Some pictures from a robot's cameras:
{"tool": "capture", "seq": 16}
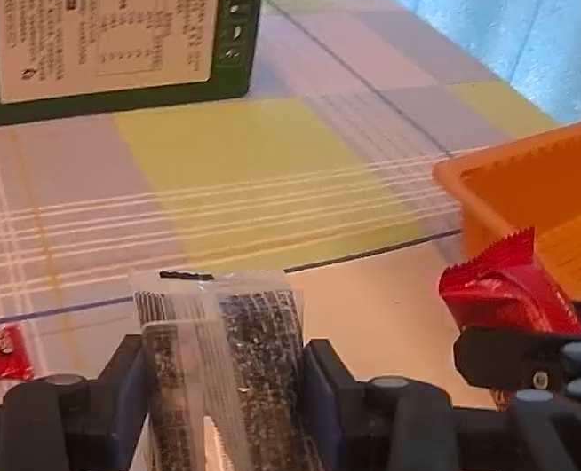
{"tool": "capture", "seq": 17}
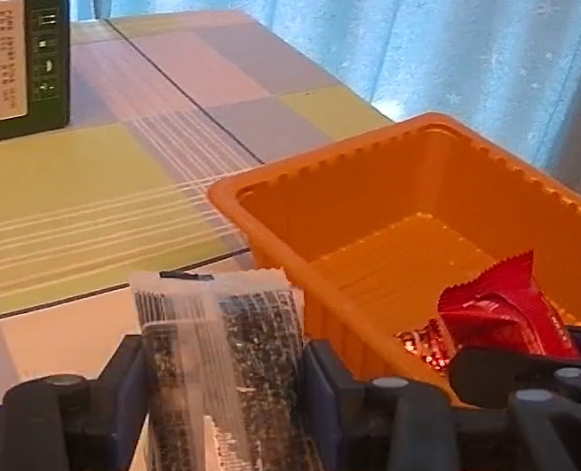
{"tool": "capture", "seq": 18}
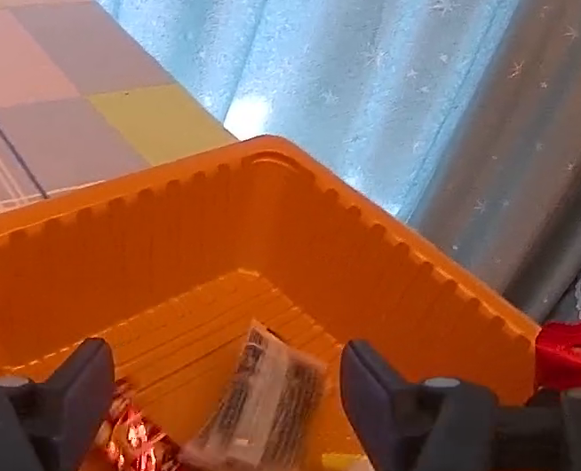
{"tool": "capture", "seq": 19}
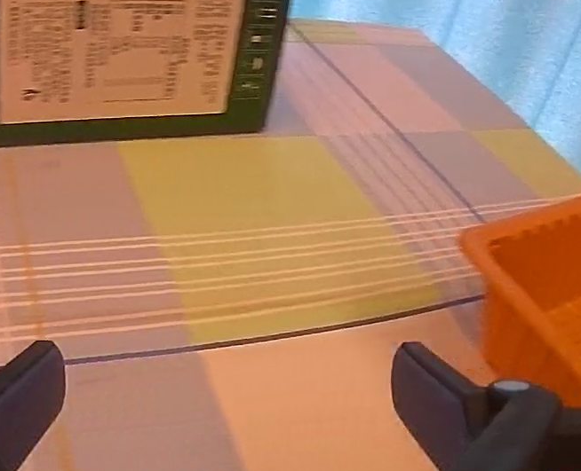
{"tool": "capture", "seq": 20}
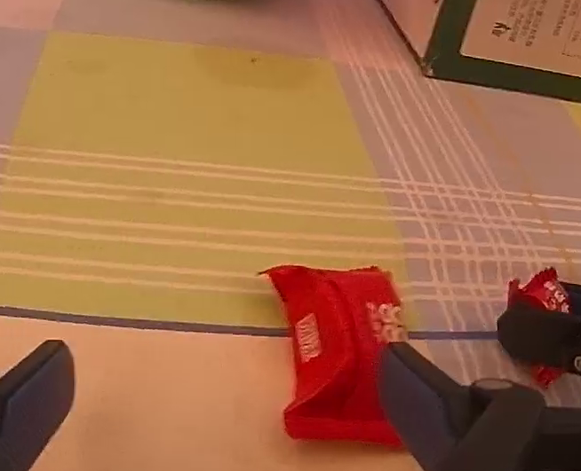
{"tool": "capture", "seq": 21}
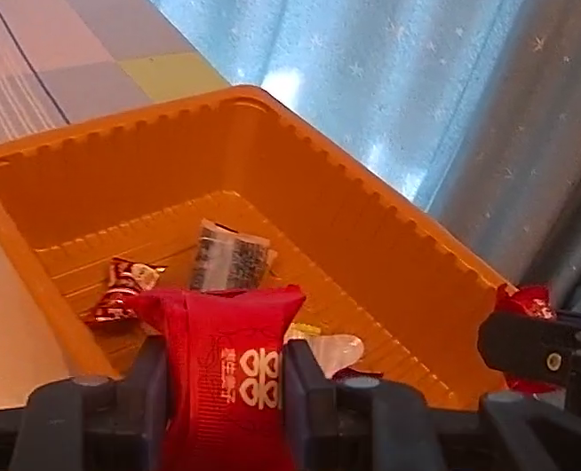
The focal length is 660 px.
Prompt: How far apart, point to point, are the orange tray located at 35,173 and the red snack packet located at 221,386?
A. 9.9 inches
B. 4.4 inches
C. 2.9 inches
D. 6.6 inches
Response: A

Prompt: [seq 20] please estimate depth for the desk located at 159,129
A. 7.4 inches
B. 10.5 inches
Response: B

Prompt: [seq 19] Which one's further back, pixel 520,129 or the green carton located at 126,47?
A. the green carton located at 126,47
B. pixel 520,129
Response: B

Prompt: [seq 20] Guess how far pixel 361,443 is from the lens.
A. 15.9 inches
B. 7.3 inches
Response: B

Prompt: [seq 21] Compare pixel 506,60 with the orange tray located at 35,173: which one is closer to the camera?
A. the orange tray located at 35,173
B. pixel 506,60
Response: A

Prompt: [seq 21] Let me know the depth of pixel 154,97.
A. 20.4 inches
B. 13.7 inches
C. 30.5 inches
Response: A

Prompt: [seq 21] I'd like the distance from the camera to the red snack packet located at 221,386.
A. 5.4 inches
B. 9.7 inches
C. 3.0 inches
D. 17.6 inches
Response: A

